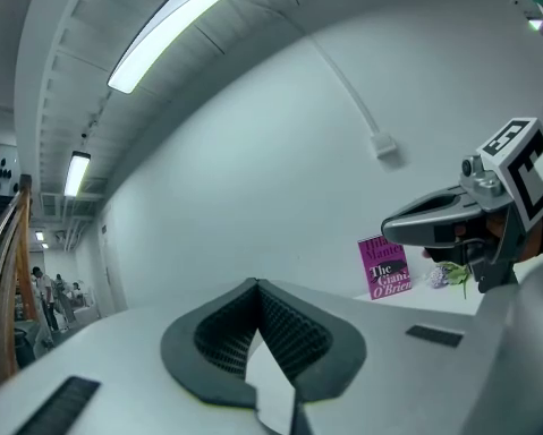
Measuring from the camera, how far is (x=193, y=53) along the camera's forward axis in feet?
2.87

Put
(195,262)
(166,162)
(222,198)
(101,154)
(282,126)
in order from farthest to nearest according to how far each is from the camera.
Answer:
(101,154) > (166,162) > (195,262) > (222,198) > (282,126)

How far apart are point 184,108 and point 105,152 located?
1.38 metres

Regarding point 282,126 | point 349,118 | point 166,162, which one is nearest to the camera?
point 349,118

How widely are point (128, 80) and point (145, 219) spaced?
1226 millimetres

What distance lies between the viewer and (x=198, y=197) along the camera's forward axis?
108.3 centimetres

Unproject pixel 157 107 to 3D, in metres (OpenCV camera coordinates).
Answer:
(-1.105, -1.067, 1.230)

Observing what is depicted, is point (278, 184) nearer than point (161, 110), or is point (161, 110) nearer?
point (278, 184)

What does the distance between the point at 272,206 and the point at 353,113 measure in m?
0.60

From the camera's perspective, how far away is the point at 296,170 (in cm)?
80.4

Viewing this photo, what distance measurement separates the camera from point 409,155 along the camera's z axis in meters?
0.59

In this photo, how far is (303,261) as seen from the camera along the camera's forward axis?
0.81 meters

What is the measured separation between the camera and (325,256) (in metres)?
0.77

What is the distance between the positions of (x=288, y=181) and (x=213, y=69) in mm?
1137

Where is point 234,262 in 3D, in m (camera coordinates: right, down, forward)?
(-0.216, 0.267, 0.981)

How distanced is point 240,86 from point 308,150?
0.67 meters

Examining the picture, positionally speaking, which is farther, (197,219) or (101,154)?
(101,154)

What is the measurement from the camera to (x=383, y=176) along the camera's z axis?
0.65 m

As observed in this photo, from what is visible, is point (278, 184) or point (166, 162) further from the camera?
point (166, 162)

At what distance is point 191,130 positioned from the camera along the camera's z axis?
111.0cm

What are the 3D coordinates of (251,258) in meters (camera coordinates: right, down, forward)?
(-0.110, 0.230, 0.930)

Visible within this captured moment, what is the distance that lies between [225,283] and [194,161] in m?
0.86

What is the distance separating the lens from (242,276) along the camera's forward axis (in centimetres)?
96.3
